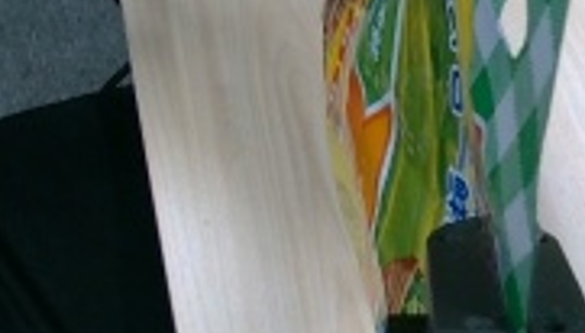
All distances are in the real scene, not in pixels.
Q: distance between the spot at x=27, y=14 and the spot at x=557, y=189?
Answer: Somewhere around 101.6 centimetres.
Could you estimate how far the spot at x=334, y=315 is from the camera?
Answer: Roughly 28.3 centimetres from the viewpoint.
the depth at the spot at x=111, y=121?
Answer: About 44.2 centimetres.
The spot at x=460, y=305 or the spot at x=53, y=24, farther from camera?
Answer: Probably the spot at x=53, y=24.
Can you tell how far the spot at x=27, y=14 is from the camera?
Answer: The camera is 114.9 centimetres from the spot at x=27, y=14.
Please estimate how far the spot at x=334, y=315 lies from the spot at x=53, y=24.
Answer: Somewhere around 96.3 centimetres.
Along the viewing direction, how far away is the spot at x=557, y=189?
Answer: The camera is 29.2 centimetres from the spot at x=557, y=189.
